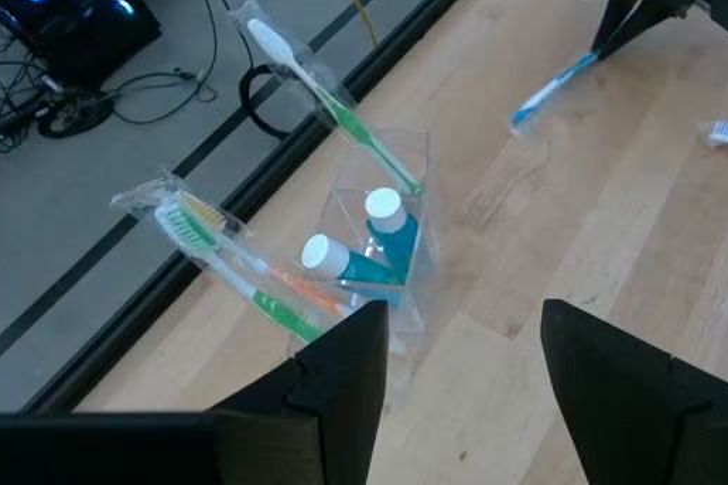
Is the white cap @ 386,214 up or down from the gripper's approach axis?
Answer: down
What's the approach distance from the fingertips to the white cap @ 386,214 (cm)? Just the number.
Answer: 16.9
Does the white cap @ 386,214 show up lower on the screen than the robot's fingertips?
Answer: no
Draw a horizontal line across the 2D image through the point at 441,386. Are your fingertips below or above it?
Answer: above
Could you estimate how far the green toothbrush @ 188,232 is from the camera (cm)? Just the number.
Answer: 19.2
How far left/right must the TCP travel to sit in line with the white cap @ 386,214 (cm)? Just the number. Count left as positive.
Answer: 3.1
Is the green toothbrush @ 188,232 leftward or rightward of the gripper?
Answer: left
